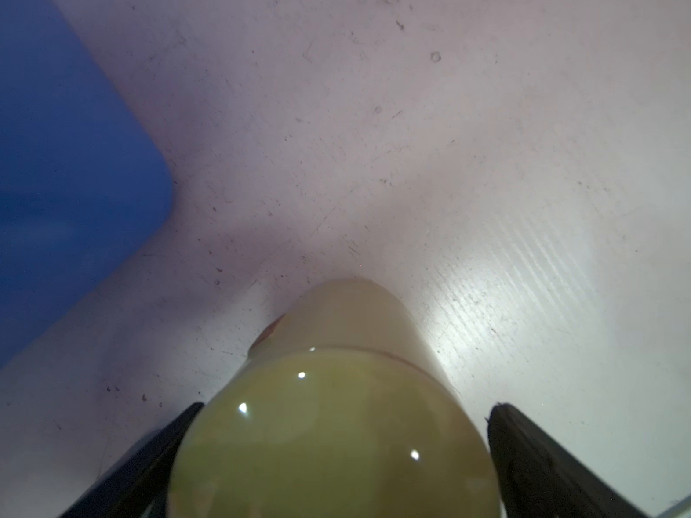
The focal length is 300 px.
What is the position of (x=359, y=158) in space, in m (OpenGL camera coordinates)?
(0.007, 0.045, -0.142)

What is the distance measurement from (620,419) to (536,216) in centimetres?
11.0

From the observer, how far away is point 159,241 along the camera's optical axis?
0.498ft

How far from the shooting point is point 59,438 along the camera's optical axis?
0.170m

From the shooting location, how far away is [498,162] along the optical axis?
13.9cm

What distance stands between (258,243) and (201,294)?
0.039 m

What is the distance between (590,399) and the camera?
0.500 feet

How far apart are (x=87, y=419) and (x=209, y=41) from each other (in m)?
0.199

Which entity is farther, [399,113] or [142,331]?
[142,331]

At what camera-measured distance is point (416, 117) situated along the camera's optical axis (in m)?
0.138

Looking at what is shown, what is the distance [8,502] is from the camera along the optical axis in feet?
0.580

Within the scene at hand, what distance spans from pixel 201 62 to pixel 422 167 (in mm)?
115

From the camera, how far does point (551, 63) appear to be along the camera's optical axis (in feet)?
0.434

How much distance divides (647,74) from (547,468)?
166mm

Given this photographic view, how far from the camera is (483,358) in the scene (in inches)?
5.98

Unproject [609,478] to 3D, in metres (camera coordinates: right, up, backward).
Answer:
(0.141, -0.110, -0.157)

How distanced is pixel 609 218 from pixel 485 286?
0.215 ft

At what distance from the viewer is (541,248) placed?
0.471ft

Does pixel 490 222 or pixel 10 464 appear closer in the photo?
pixel 490 222

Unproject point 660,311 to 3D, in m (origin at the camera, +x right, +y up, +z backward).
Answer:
(0.157, -0.025, -0.145)

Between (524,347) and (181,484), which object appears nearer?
(181,484)

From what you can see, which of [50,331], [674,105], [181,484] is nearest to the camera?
[181,484]

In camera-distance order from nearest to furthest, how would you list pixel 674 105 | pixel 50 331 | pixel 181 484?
pixel 181 484 → pixel 674 105 → pixel 50 331
